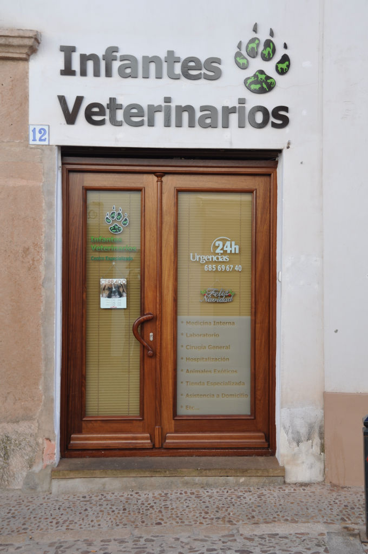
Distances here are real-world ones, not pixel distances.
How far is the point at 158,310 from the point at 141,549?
2.10m

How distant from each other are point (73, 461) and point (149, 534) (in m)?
1.22

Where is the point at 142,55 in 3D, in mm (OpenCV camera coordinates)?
(-390, -2055, 4535)

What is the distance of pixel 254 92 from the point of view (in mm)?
4602

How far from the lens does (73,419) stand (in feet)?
15.8

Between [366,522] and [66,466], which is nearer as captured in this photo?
[366,522]

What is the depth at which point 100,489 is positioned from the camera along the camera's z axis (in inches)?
177

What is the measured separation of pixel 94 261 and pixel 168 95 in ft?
5.72

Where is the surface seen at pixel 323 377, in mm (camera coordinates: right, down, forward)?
(1327, 956, 4648)

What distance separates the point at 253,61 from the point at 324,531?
4112 mm

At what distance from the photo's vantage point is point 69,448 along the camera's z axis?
188 inches

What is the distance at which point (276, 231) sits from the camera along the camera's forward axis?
15.9ft

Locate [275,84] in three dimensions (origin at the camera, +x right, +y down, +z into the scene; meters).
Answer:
(0.87, -1.82, 4.61)

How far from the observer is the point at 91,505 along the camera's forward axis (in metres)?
4.24

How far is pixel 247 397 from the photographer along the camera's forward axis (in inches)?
195

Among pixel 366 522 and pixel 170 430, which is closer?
pixel 366 522

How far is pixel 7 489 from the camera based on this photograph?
4488 millimetres

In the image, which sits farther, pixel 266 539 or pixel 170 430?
pixel 170 430

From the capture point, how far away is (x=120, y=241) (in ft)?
16.0

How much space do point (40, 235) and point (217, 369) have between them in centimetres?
218

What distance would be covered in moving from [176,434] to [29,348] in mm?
1668
